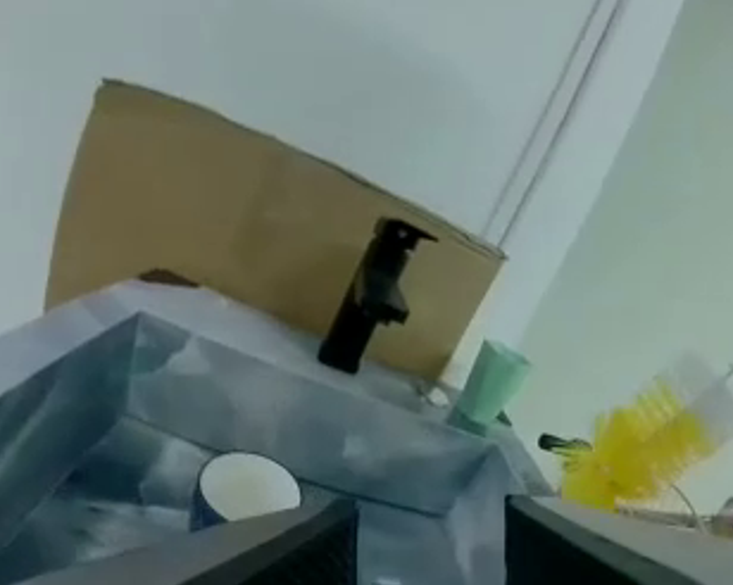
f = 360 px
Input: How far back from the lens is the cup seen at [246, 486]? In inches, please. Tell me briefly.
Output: Along the camera's viewing axis, the cup seen at [246, 486] is 9 in out.
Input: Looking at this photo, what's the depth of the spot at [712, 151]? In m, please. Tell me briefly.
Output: From the lens, the spot at [712, 151] is about 0.63 m away.
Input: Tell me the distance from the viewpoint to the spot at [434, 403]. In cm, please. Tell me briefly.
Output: Along the camera's viewing axis, the spot at [434, 403] is 42 cm out.
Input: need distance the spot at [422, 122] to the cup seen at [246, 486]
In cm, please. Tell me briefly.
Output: From the spot at [422, 122] to the cup seen at [246, 486] it is 46 cm.
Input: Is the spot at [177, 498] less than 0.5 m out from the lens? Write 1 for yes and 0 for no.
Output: 1
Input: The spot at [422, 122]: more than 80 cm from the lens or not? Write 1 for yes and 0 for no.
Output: 0
